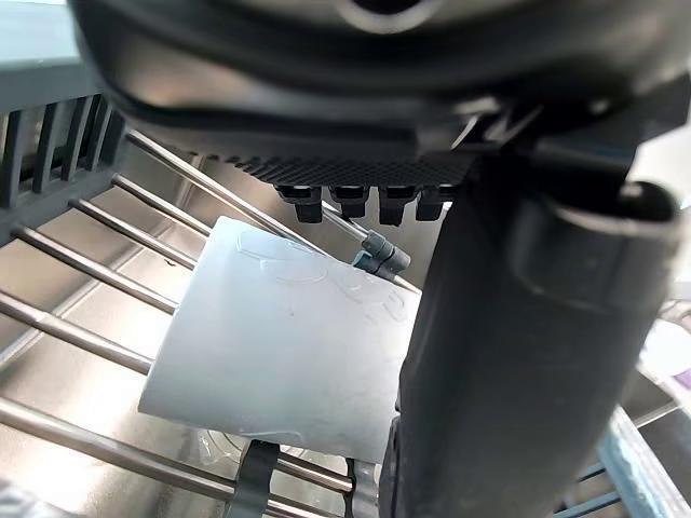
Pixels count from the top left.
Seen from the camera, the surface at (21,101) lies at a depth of 13.3 cm.
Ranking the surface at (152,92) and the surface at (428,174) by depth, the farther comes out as the surface at (428,174).
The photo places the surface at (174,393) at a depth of 10.2 cm.
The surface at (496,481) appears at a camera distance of 5.5 cm.
